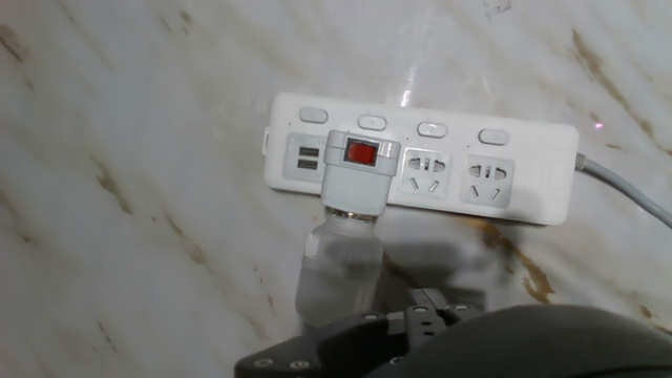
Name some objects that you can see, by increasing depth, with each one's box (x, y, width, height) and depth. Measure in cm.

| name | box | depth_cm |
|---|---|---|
| white plug-in lamp socket | [321, 130, 79, 86] | 27.1 |
| white power strip | [262, 93, 317, 132] | 32.8 |

